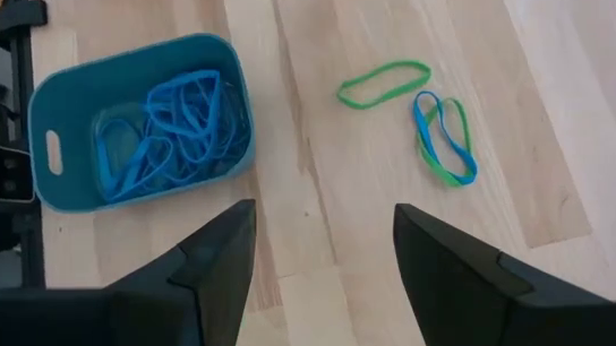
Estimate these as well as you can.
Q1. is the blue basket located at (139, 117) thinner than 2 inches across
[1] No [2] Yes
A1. 1

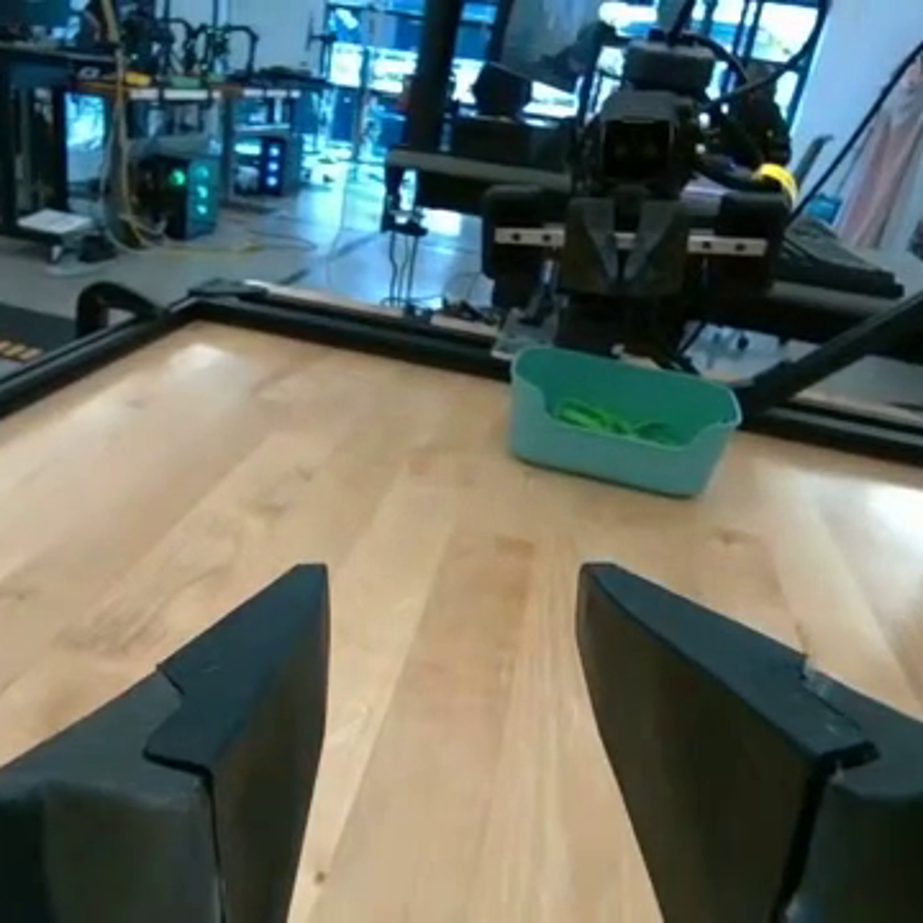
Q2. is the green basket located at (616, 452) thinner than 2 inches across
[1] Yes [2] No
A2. 2

